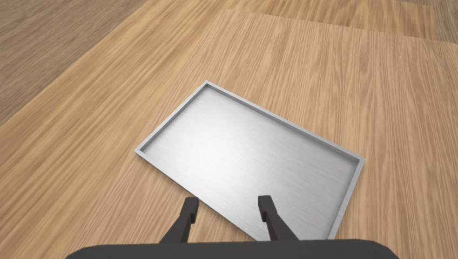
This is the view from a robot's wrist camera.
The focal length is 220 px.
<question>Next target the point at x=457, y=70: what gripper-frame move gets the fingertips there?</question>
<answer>right by 368 mm, up by 105 mm, forward by 217 mm</answer>
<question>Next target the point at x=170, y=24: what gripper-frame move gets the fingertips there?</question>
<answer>left by 113 mm, up by 204 mm, forward by 337 mm</answer>
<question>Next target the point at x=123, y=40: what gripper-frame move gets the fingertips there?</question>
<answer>left by 195 mm, up by 165 mm, forward by 303 mm</answer>
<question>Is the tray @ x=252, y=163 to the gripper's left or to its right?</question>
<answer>right</answer>
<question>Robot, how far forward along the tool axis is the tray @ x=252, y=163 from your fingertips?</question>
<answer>~114 mm</answer>
